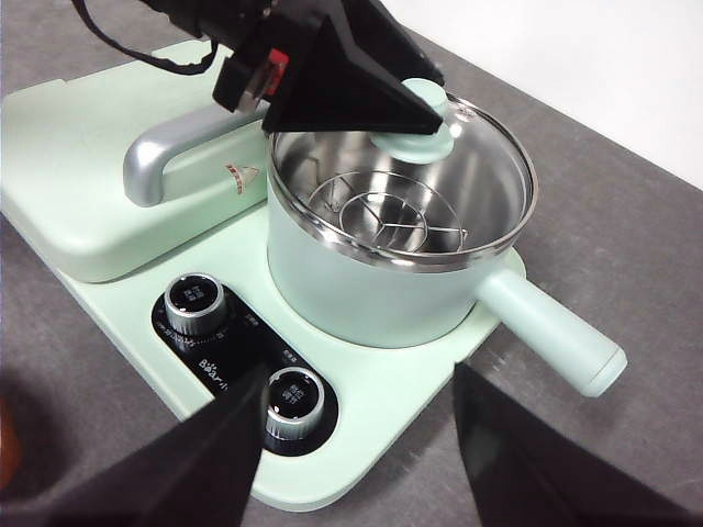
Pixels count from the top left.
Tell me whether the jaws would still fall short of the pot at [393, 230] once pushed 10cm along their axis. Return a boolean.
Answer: True
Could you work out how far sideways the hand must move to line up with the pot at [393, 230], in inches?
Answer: Right: 0.9in
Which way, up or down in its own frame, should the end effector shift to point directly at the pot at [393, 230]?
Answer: Down
